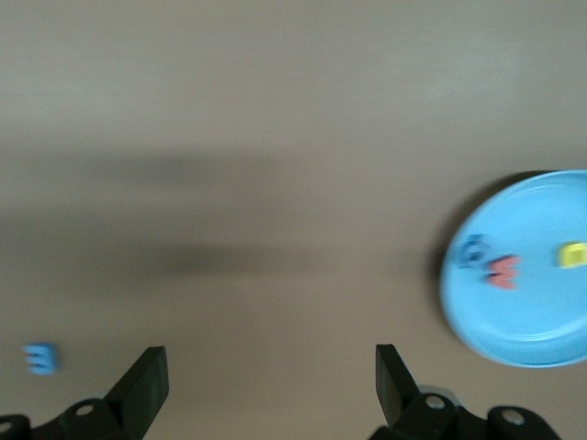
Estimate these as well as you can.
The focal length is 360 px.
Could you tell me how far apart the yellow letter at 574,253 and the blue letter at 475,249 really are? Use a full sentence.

The distance separating the yellow letter at 574,253 and the blue letter at 475,249 is roughly 92 millimeters.

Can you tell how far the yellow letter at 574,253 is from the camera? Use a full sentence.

The image puts the yellow letter at 574,253 at a depth of 331 millimeters.

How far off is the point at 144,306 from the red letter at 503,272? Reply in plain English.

Straight-line distance, the red letter at 503,272 to the point at 144,306: 368 millimeters.

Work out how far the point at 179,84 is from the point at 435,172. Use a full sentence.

The point at 435,172 lies at a distance from the point at 179,84 of about 245 millimeters.

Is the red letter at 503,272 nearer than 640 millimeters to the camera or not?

yep

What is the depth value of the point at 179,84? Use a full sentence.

The point at 179,84 is at a depth of 315 millimeters.

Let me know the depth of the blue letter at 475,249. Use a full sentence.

Measured from the camera, the blue letter at 475,249 is 335 millimeters away.

